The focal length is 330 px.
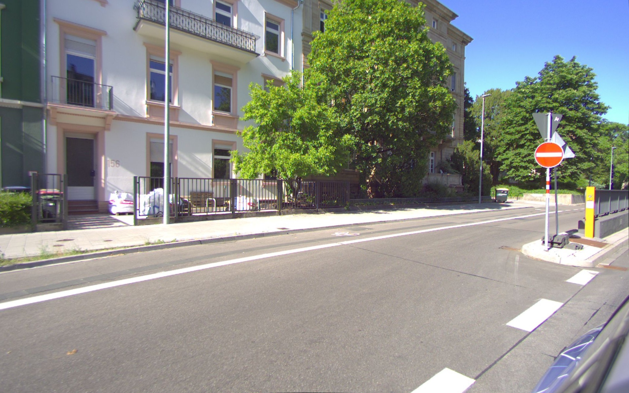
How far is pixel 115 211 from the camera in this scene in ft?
43.4

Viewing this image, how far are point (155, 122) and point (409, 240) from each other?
40.9 feet

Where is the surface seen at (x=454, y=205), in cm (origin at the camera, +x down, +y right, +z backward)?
(83, 998, -2254)

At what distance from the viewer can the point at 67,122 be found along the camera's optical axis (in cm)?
1310

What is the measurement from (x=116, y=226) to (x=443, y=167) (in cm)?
2624

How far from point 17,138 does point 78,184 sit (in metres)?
2.64

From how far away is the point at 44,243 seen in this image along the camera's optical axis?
7508 millimetres

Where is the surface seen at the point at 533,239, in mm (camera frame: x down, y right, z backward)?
(1349, 6665, -9696)

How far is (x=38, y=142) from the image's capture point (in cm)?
1247

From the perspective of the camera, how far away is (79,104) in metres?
13.6

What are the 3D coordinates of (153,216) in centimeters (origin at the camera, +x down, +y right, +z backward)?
(78, -530, -1099)

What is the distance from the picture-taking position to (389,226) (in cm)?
1214

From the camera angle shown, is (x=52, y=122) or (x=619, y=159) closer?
(x=52, y=122)

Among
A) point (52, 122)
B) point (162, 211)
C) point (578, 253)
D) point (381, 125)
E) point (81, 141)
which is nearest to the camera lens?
point (578, 253)

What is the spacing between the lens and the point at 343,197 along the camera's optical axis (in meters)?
17.7

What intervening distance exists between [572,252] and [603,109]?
3641 centimetres

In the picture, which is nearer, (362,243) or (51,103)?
(362,243)

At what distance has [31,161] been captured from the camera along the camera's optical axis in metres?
12.4

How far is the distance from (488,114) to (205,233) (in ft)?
162

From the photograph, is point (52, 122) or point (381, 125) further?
point (381, 125)

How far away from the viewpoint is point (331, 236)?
9.70 m

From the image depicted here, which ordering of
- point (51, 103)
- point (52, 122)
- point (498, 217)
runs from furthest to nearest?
point (498, 217) → point (52, 122) → point (51, 103)

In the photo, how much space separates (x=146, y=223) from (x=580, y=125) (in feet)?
134
